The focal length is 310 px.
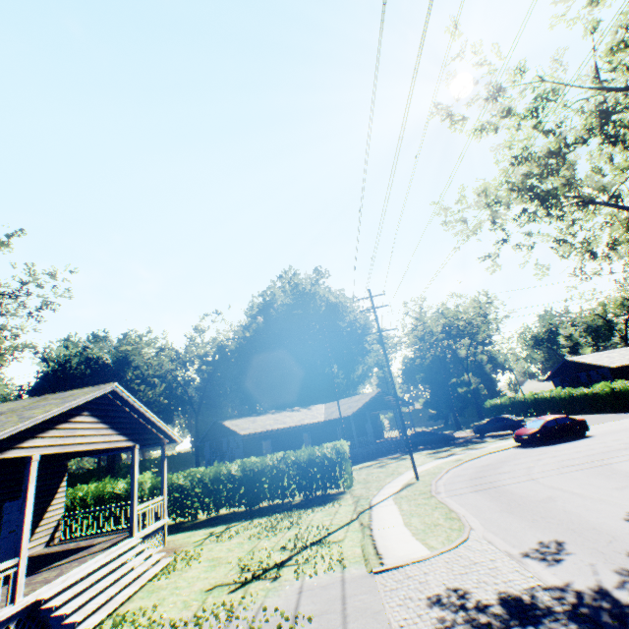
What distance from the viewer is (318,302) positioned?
55781 mm

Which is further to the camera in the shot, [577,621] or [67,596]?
[67,596]

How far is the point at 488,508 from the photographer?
11.5 meters

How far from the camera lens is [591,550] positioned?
7.39m

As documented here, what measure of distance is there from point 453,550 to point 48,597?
423 inches

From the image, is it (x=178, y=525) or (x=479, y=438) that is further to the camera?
(x=479, y=438)

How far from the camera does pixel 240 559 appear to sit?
1081cm

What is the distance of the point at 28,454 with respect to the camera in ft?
28.6

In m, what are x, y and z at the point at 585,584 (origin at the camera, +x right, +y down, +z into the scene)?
(5.35, 5.33, 6.21)

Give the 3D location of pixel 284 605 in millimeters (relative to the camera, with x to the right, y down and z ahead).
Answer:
(-717, 6975, 7527)

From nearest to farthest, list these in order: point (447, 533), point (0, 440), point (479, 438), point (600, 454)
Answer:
point (0, 440), point (447, 533), point (600, 454), point (479, 438)

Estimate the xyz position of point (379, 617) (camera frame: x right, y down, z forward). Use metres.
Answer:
(1.34, 6.19, 6.43)

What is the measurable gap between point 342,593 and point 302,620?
1244mm

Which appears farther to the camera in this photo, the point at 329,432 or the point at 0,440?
the point at 329,432

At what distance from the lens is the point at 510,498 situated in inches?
476

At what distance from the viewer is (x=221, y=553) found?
11961 millimetres

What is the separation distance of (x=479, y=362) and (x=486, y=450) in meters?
55.7

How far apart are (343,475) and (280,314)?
38.1 m

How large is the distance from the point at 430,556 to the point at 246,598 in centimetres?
500

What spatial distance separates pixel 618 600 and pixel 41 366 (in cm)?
6962

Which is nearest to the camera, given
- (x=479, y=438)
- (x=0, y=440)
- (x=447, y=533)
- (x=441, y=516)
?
(x=0, y=440)

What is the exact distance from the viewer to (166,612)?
8.25 metres

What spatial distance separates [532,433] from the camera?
72.7 ft
